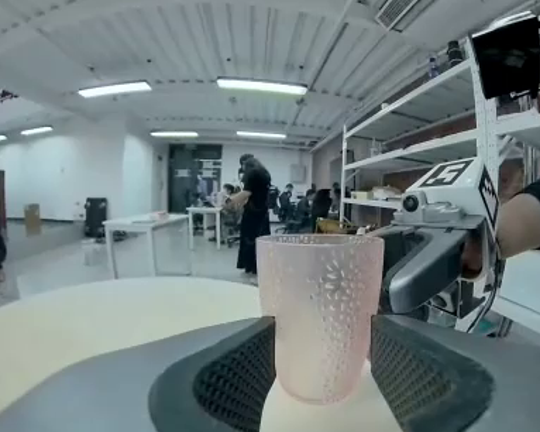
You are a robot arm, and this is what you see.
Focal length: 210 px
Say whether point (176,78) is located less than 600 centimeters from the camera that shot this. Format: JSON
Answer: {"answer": true}
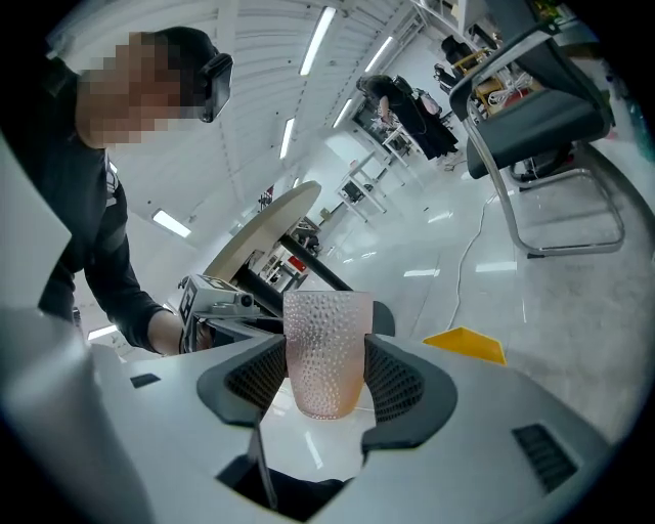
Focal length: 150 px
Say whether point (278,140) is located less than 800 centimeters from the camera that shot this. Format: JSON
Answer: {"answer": true}
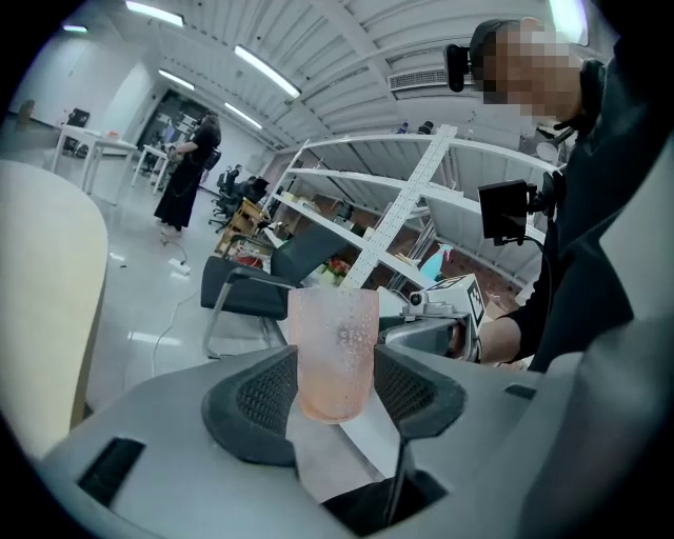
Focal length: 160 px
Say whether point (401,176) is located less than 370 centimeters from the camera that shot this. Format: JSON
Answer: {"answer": true}
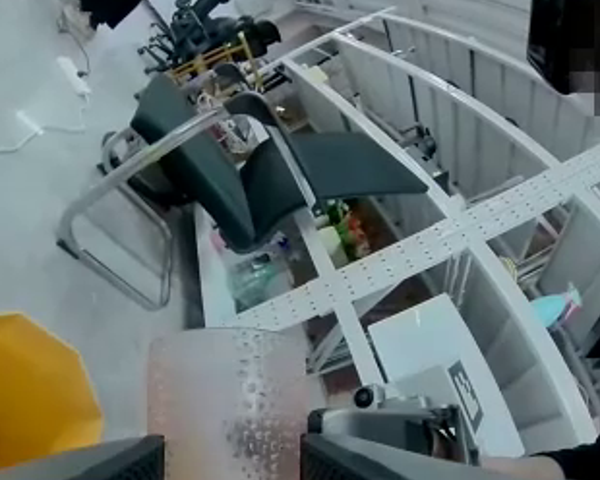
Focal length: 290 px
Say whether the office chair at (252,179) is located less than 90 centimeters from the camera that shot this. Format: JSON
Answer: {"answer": false}
